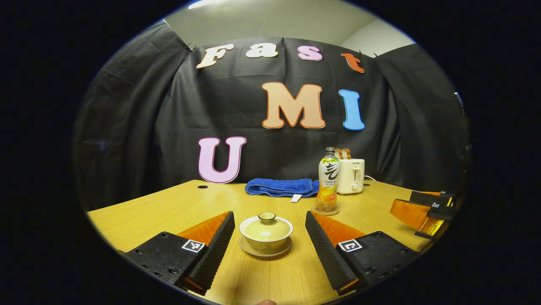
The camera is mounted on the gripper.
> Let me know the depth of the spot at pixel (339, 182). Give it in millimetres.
474 millimetres.
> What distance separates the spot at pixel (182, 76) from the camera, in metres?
0.69 metres.
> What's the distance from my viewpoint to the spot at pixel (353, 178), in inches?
17 inches.
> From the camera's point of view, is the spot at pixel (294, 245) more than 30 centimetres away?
No.
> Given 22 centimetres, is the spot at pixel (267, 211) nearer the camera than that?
No.
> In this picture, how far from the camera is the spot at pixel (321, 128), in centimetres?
68 centimetres.
